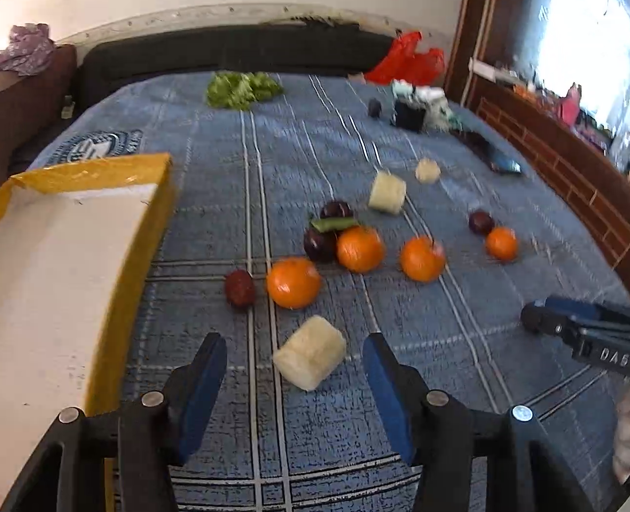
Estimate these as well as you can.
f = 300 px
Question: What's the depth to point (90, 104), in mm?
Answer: 1073 millimeters

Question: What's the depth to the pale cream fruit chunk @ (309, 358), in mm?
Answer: 148 millimeters

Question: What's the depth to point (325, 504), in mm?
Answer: 112 millimeters

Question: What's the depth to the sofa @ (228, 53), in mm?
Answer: 1176 millimeters

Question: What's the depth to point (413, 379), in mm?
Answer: 85 millimeters

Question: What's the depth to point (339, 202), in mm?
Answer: 255 millimeters

